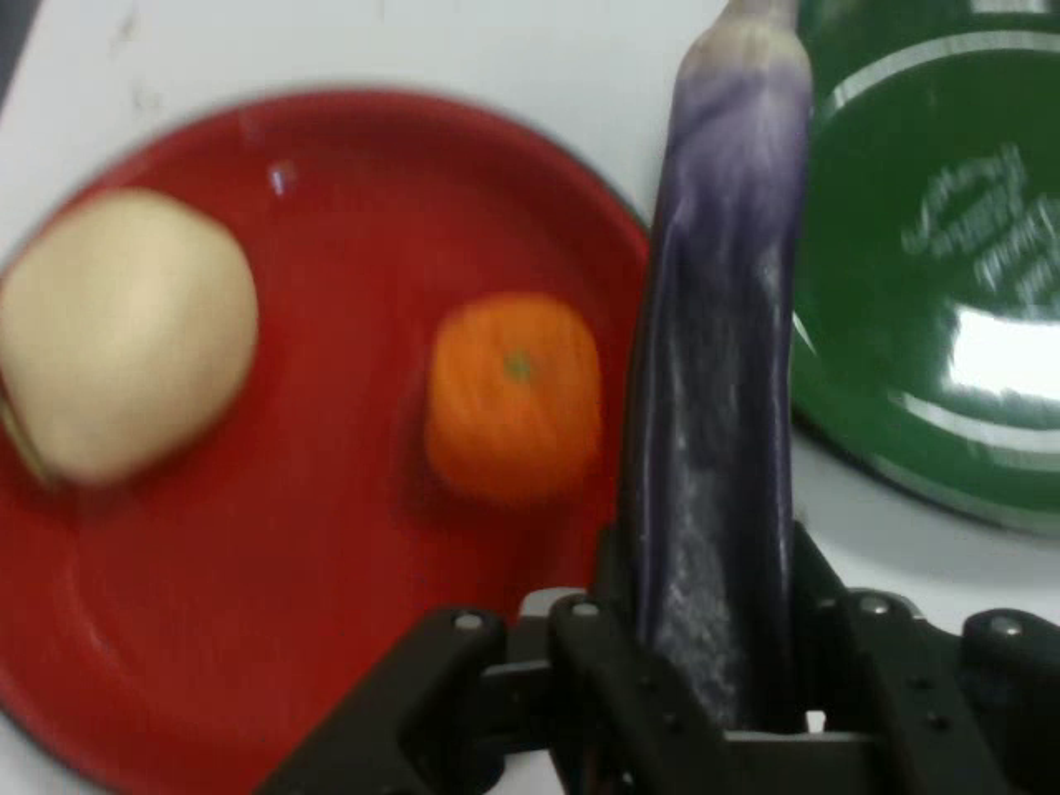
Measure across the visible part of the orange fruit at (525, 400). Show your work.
Actual size ≈ 5.0 cm
Endpoints: (426, 400), (602, 400)
Size in the image = 602 - 426 = 176 px
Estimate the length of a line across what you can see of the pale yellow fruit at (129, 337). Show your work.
Actual size ≈ 8.8 cm
Endpoints: (129, 191), (129, 476)
Size in the image = 476 - 191 = 285 px
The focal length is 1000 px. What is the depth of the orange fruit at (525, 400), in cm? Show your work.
Distance from the camera = focal length × actual size / size in the image = 1000 × 5.0 / 176 = 28.4 cm
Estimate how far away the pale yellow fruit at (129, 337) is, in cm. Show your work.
Distance from the camera = focal length × actual size / size in the image = 1000 × 8.8 / 285 = 30.9 cm
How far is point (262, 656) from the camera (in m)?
0.319
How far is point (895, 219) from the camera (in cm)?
33.8
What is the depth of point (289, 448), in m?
0.339
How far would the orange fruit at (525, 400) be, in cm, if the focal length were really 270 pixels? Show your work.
Distance from the camera = focal length × actual size / size in the image = 270 × 5.0 / 176 = 7.7 cm
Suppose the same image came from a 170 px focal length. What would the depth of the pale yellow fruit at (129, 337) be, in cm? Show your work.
Distance from the camera = focal length × actual size / size in the image = 170 × 8.8 / 285 = 5.2 cm
